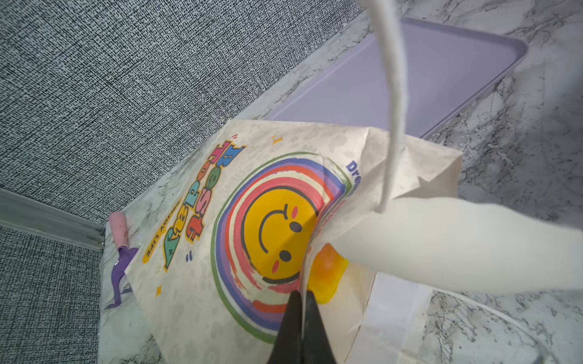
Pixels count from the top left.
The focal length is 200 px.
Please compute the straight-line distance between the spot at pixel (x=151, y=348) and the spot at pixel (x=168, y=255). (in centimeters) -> 22.4 centimeters
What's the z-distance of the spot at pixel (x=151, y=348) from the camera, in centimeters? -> 28.3 centimeters
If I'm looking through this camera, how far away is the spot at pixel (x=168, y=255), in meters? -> 0.164 meters
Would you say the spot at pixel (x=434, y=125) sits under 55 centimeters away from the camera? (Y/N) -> Y
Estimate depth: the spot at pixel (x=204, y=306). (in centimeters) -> 12.3 centimeters
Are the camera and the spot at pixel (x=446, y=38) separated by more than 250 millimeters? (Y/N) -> Y
